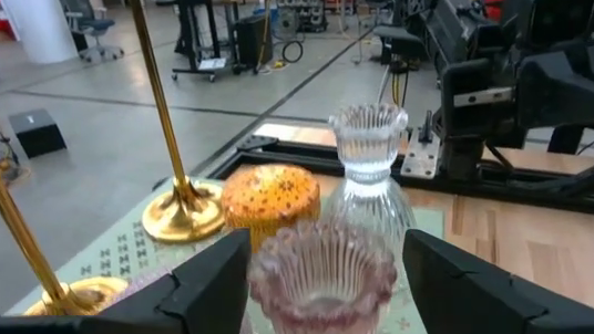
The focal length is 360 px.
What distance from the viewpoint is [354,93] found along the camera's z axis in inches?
134.32

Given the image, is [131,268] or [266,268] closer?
[266,268]

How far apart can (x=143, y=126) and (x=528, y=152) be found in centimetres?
312.4

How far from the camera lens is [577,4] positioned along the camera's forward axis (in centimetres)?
29.3

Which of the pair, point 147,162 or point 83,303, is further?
point 147,162

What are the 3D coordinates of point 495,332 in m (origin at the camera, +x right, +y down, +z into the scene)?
(0.037, 0.031, 0.064)

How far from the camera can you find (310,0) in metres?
4.524

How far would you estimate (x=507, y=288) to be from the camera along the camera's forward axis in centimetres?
6.8

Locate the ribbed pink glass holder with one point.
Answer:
(320,283)

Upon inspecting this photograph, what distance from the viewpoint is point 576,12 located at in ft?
0.970

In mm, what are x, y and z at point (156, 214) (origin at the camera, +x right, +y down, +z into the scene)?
(-99, 34, 253)

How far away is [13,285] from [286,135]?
1.733 m

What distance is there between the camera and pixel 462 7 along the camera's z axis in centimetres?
46.4

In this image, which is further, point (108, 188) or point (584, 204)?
point (108, 188)

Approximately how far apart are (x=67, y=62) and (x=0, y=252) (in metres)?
4.050

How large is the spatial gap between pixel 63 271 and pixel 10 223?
0.087 m

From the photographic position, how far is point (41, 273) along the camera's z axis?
157 millimetres

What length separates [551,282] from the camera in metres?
0.390
